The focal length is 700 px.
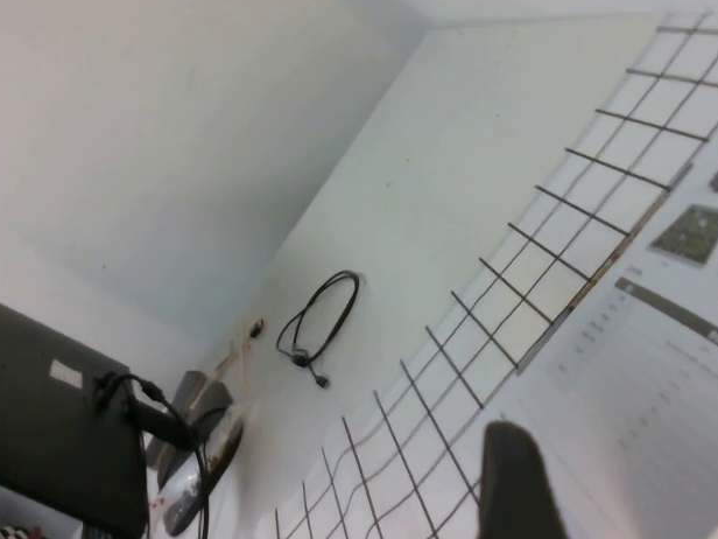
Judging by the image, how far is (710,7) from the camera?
1.781 feet

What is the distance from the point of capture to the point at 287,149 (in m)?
1.221

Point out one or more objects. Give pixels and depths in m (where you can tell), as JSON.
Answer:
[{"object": "dark box", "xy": [48, 407]}, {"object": "coiled cable", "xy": [322, 321]}, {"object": "printed page", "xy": [642, 385], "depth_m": 0.388}]

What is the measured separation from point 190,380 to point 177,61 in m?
0.541

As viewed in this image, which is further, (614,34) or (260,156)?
(260,156)

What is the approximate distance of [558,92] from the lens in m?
0.695

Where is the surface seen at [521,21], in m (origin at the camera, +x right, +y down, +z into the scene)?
(0.198, -0.302, 0.875)

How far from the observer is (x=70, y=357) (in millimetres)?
861

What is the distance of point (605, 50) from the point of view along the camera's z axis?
0.663 meters

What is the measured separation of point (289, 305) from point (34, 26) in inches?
21.67

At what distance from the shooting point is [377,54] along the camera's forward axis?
1.193m

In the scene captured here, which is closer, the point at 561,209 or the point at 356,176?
the point at 561,209

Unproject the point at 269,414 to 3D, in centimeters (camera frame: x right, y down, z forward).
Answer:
(-10.9, 17.7, 86.0)

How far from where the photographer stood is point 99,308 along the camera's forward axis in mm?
1256

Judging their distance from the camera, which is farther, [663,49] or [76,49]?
[76,49]

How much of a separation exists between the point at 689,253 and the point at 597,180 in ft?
0.522

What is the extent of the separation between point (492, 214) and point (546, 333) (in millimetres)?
188

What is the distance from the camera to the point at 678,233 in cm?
43.5
